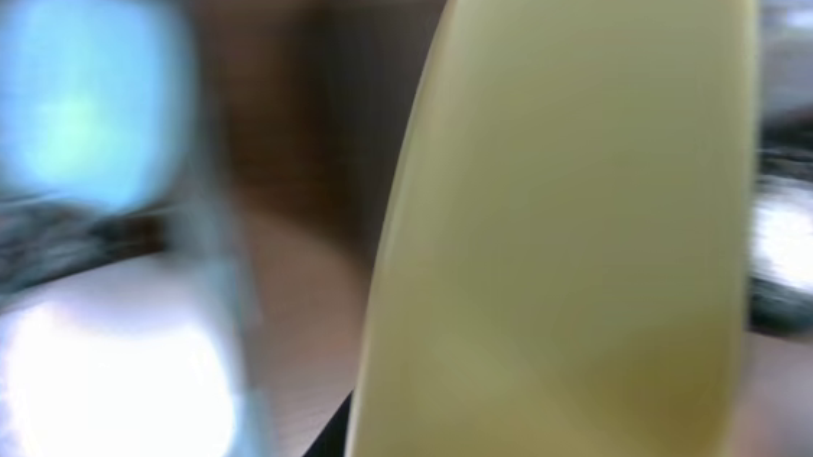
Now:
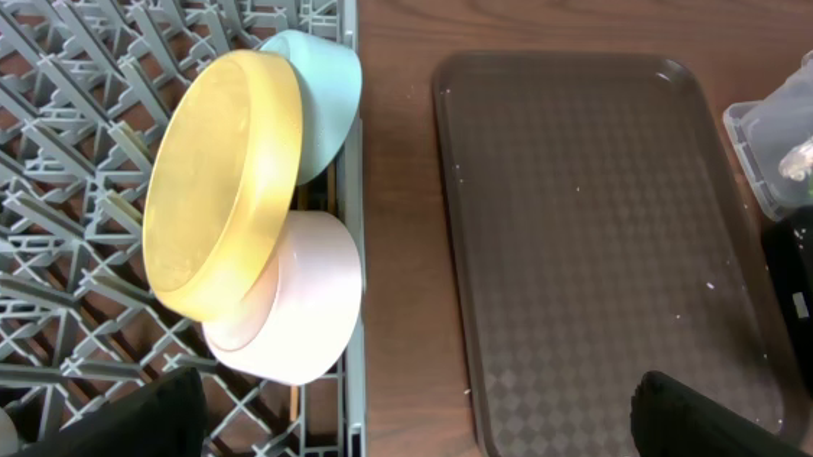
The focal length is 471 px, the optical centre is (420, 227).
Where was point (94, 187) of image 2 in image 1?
out of view
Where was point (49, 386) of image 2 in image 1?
out of view
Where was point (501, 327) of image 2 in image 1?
hidden
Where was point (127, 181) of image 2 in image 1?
out of view
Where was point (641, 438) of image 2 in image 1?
on the gripper
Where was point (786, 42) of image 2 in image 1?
out of view
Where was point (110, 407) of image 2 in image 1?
on the gripper
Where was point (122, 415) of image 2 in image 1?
on the gripper
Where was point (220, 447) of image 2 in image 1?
out of view
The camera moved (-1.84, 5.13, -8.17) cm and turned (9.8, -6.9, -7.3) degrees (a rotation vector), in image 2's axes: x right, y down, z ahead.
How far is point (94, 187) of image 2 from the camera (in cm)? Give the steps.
Same point in image 1: out of view, so can't triangulate
Depth ≈ 38.1 cm
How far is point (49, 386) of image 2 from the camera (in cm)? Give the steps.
Same point in image 1: out of view, so can't triangulate
Depth ≈ 32.1 cm
